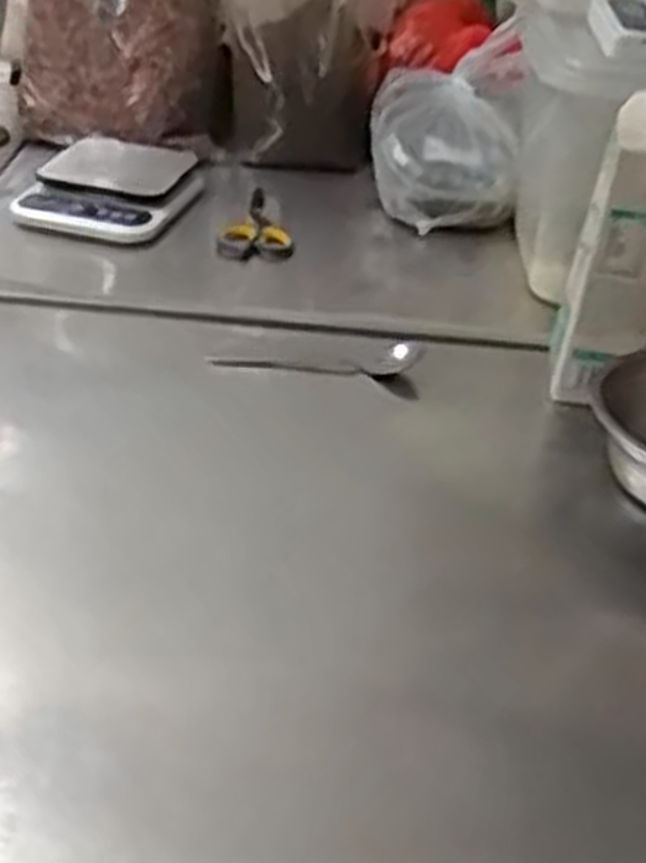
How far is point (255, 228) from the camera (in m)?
1.12
